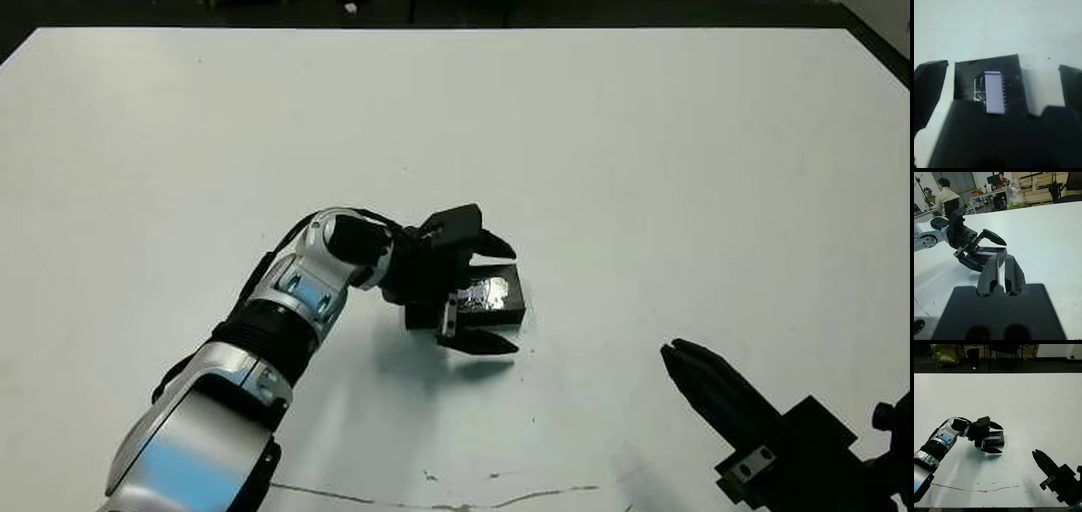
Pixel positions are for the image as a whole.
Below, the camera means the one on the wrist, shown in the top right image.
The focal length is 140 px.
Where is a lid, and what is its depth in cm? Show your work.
Pixel: (1004, 74)
Opposite edges: (954, 92), (1022, 83)
Apparent span = √((1022 - 954)² + (92 - 83)²) = 69 px
Actual span ≈ 5.4 cm
Distance from the camera = focal length · actual span / apparent span = 140 · 5.4 / 69 = 11.0 cm
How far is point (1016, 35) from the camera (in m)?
0.149
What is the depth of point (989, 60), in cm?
11.7
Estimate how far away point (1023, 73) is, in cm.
13.2
